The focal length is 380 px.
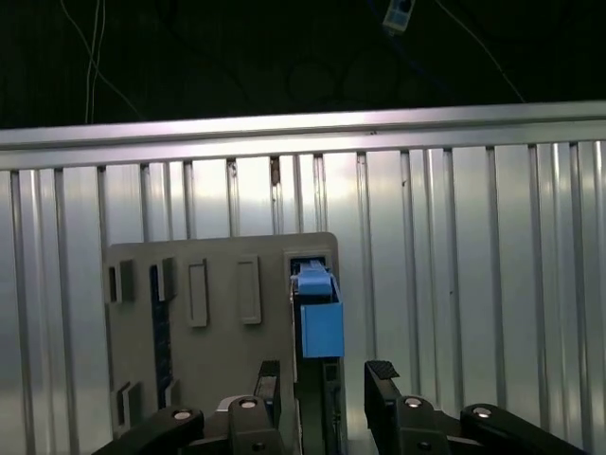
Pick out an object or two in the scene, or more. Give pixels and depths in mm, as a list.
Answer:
- disk (320, 321): 185 mm

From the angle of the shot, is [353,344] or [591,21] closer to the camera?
[353,344]

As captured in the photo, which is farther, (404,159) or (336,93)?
(336,93)

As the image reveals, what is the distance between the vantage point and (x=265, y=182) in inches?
13.60

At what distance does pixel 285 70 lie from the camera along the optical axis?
3.768 feet

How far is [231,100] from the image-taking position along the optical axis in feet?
3.75

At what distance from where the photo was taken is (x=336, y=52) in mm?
1150

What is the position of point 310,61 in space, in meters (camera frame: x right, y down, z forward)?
(0.029, -0.523, 1.149)

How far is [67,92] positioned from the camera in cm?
114.9

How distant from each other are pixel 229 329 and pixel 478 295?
23.1 centimetres

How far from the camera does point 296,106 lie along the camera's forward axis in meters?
1.15

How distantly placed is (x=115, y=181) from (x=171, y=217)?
6.1 cm

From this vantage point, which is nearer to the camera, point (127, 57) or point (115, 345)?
point (115, 345)

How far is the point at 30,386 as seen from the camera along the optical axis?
1.134 feet

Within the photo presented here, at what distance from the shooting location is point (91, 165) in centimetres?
34.6

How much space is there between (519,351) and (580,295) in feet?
0.26

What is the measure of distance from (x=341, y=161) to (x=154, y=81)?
1017 millimetres

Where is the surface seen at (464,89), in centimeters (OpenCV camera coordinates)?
(50.6, -43.9, 115.2)
